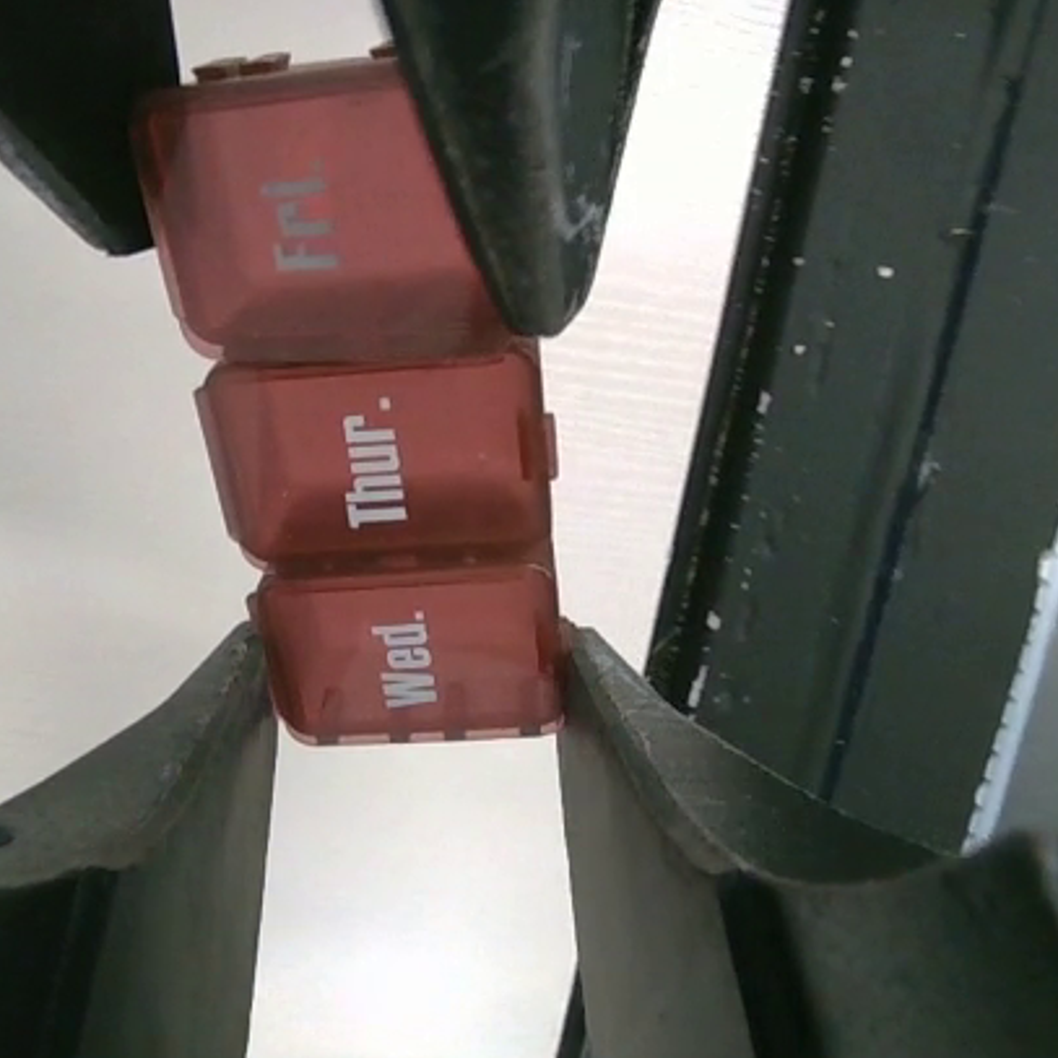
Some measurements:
The longest side of the dark red pill box at (432, 656) is approximately 0.038 m.
The dark red pill box at (432, 656) has a depth from the camera of 0.132 m.
